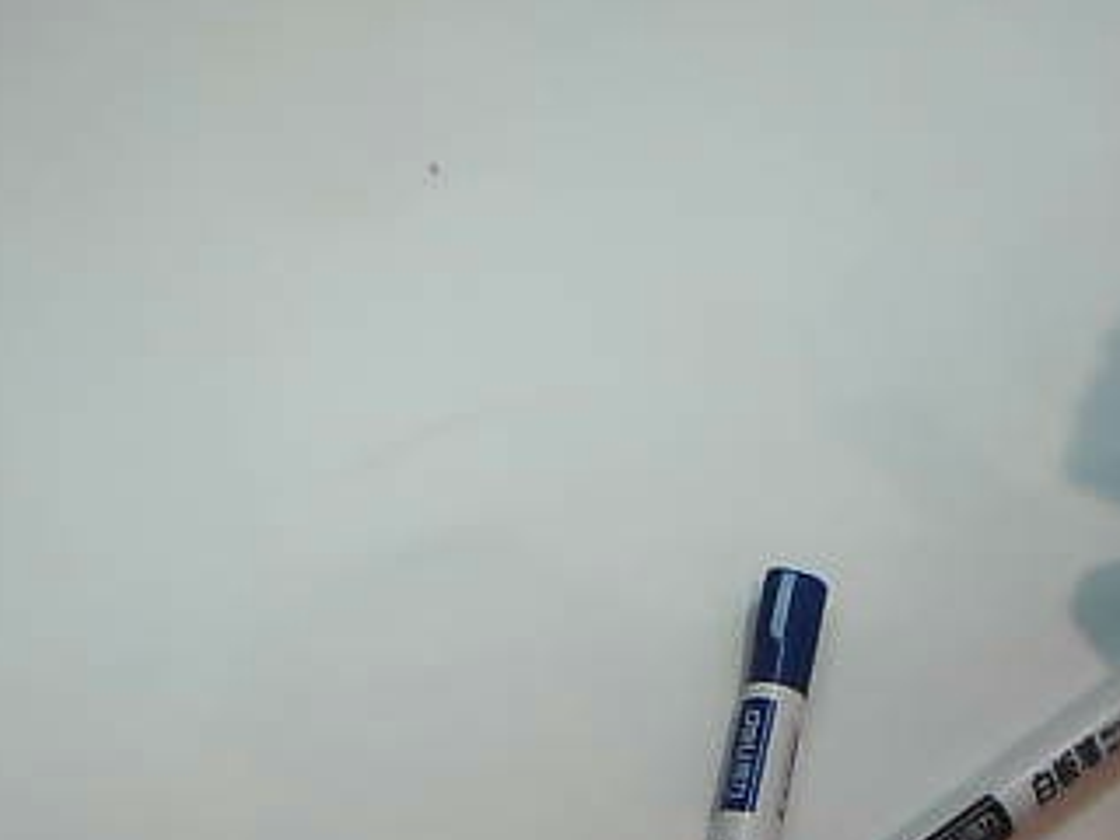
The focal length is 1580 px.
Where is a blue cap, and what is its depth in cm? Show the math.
Location: (792, 603)
Opposite edges: (776, 679), (798, 573)
Size in pixels = √((798 − 776)² + (679 − 573)²) = 108 px
Real size ≈ 2.8 cm
Depth = focal length × real size / size in pixels = 1580 × 2.8 / 108 = 41.0 cm
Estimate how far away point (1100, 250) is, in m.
0.466
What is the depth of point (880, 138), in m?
0.485
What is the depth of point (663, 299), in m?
0.454
